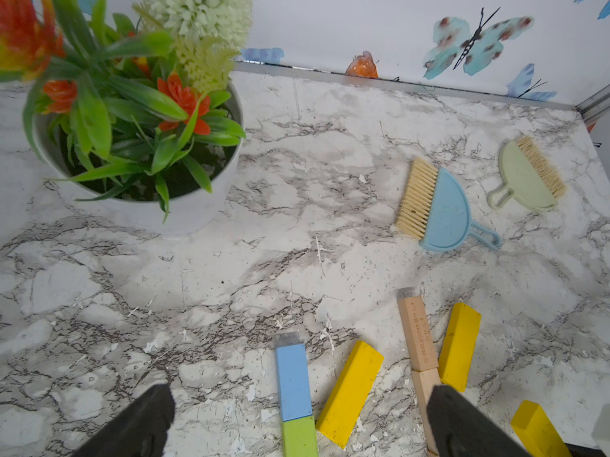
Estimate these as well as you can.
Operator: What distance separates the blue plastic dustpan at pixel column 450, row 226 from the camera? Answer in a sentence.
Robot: I'd say 367 millimeters.
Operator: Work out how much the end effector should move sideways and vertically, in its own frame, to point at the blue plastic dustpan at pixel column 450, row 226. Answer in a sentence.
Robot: You'd move 208 millimeters right and 58 millimeters down.
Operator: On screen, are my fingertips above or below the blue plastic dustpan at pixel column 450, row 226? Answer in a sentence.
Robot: The fingertips appear below the blue plastic dustpan at pixel column 450, row 226 in the 2D image.
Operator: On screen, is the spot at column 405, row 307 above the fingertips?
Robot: Yes.
